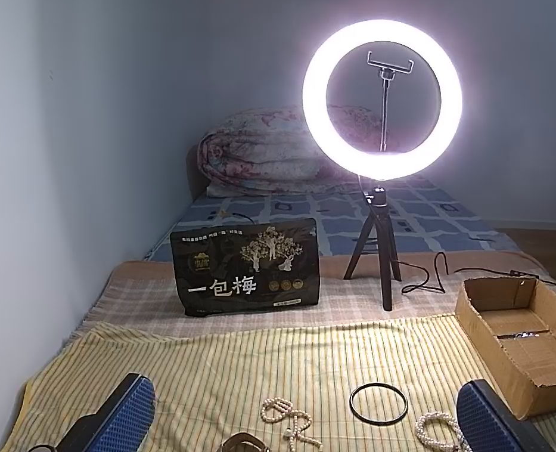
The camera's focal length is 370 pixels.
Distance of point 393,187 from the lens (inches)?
58.8 in.
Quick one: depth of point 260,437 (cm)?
35.9 cm.
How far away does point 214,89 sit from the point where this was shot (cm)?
170.7 cm.
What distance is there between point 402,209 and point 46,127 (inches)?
41.7 in.
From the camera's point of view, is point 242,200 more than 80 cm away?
Yep.
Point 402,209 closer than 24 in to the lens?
Nope.
